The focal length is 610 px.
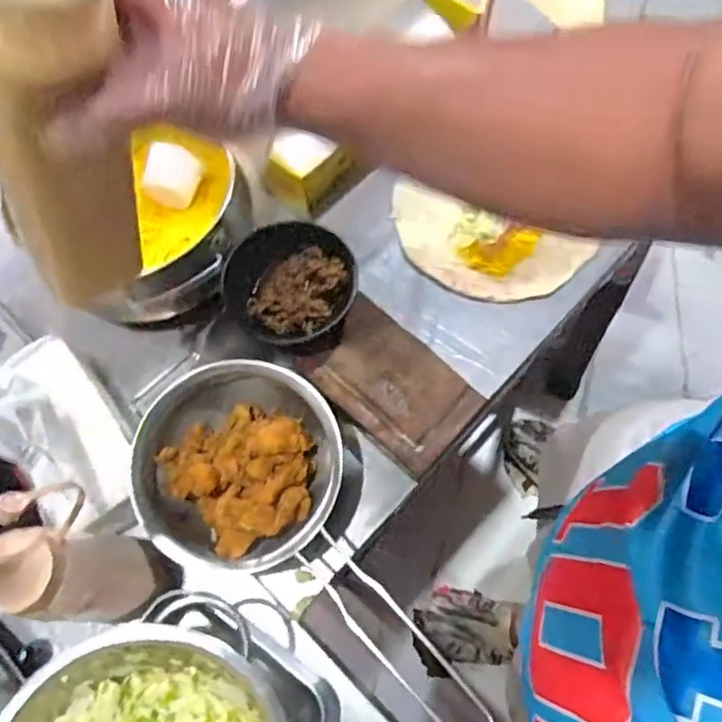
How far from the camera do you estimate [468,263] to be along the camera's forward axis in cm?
72.3

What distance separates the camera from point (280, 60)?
1.106 ft

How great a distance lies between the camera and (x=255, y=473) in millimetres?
604

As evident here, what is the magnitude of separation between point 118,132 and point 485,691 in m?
1.30

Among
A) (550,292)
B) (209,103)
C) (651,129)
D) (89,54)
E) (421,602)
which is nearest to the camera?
(89,54)

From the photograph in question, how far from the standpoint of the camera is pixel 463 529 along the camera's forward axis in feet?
4.77

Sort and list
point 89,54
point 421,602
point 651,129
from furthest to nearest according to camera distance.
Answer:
point 421,602, point 651,129, point 89,54

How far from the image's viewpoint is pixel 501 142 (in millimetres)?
383

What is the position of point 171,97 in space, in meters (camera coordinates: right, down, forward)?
(-0.097, -0.135, 0.316)

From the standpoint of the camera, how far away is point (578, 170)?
382mm

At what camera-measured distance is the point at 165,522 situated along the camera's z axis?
1.996 ft

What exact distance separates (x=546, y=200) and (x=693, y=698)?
0.28m

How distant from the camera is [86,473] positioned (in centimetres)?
59.7

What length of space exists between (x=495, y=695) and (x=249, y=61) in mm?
1309

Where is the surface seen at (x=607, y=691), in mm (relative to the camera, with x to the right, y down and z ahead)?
(121, 162, 302)

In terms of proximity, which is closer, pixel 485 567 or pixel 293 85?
pixel 293 85

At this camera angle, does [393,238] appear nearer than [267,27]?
No

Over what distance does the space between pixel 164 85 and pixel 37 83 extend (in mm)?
58

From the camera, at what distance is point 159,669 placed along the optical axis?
545mm

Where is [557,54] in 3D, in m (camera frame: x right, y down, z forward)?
(0.118, -0.184, 0.369)

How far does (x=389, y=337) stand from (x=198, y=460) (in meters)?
0.25

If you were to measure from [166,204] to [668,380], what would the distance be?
1376 mm

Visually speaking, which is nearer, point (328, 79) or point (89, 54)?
point (89, 54)
